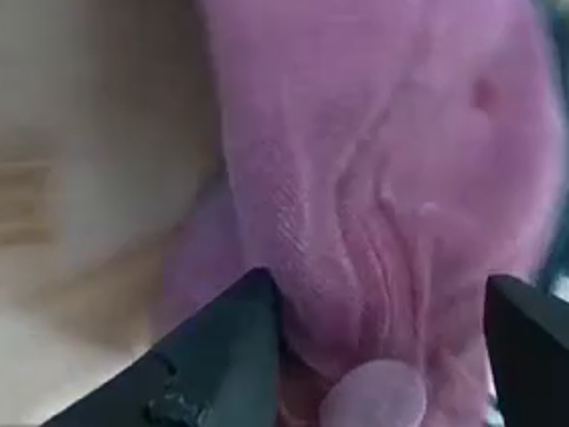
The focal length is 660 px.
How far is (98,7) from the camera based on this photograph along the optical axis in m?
0.133

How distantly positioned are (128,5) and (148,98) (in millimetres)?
24

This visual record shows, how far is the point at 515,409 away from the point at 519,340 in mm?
10

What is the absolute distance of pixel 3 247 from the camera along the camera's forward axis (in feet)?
0.458

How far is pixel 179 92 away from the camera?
0.539ft

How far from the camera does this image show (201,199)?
191 millimetres

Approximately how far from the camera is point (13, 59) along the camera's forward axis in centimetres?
12.2

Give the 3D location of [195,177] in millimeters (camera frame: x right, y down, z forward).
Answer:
(-24, -10, 185)

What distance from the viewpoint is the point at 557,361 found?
79 millimetres

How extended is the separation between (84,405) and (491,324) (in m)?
0.063

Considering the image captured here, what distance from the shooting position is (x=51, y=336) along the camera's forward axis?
0.538 feet

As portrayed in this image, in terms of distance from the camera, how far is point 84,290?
167 millimetres

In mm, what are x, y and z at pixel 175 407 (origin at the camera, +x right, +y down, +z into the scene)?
(-10, 19, 64)

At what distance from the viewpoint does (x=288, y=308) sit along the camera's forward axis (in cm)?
10.9

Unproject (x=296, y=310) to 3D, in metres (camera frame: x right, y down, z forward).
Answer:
(0.002, 0.016, 0.109)
